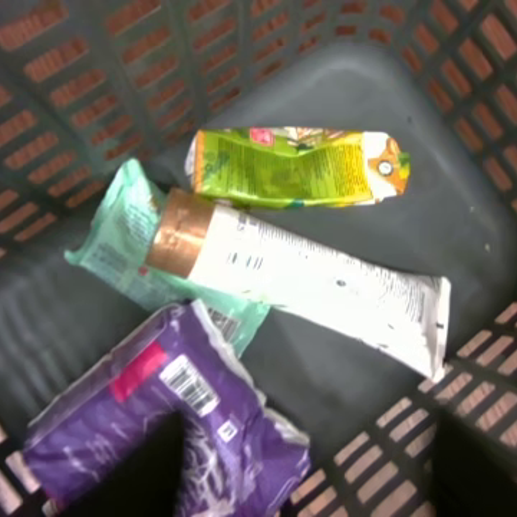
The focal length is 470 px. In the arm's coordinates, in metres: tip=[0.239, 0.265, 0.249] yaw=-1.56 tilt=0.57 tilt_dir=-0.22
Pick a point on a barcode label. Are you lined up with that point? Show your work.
Barcode label: pixel (178, 375)
Spot straight below the gripper: (250, 341)
Offset right in the picture ≈ -0.039 m
Offset up in the picture ≈ -0.014 m
Picture right, in the arm's axes = (cos(yaw), sin(yaw)) = (cos(-1.56), sin(-1.56)) = (0.011, -1.000)
Picture up, in the arm's axes = (-sin(yaw), cos(yaw)) = (1.000, 0.011)
Move = offset right · picture right + offset up · picture up = -0.039 · (0.011, -1.000) + (-0.014) · (1.000, 0.011) = (-0.014, 0.039) m
New position = tip + move = (0.239, 0.265) + (-0.014, 0.039) = (0.225, 0.304) m
Distance to move = √((-0.014)² + 0.039²) = 0.041 m
Lined up (within 0.02 m)? 0.041 ≥ 0.02, so no
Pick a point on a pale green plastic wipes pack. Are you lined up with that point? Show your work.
Pale green plastic wipes pack: pixel (112, 253)
Spot straight below the gripper: (250, 341)
Offset right in the picture ≈ -0.091 m
Offset up in the picture ≈ 0.057 m
Picture right, in the arm's axes = (cos(yaw), sin(yaw)) = (cos(-1.56), sin(-1.56)) = (0.011, -1.000)
Picture up, in the arm's axes = (-sin(yaw), cos(yaw)) = (1.000, 0.011)
Move = offset right · picture right + offset up · picture up = -0.091 · (0.011, -1.000) + 0.057 · (1.000, 0.011) = (0.056, 0.092) m
New position = tip + move = (0.239, 0.265) + (0.056, 0.092) = (0.295, 0.357) m
Distance to move = √(0.056² + 0.092²) = 0.108 m
Lined up (within 0.02 m)? 0.108 ≥ 0.02, so no
